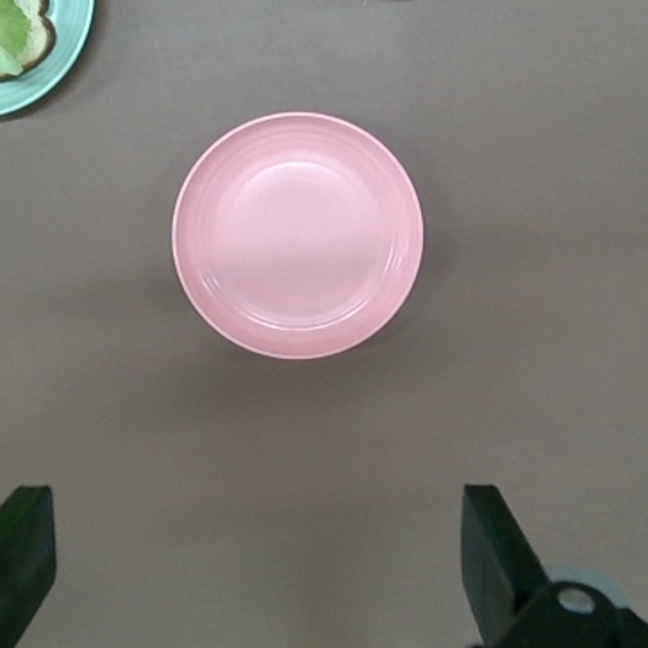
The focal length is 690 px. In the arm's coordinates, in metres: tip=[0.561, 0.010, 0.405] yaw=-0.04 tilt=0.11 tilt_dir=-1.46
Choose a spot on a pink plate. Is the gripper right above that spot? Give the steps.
Pink plate: pixel (295, 231)
Where the gripper would land: (282, 219)
Gap right in the image ≈ 0.010 m
Gap up in the image ≈ -0.010 m
Image right, in the arm's axes = (cos(yaw), sin(yaw)) = (cos(-0.04), sin(-0.04)) = (0.999, -0.040)
Image up, in the arm's axes = (-sin(yaw), cos(yaw)) = (0.040, 0.999)
Move = gap right × image right + gap up × image up = 0.010 × (0.999, -0.040) + (-0.010) × (0.040, 0.999) = (0.010, -0.010) m
Goal = tip + move = (0.561, 0.010) + (0.010, -0.010) = (0.571, 0.000) m
Distance to move = √(0.010² + (-0.010)²) = 0.014 m
Lined up (within 0.02 m)? 0.014 < 0.02, so yes
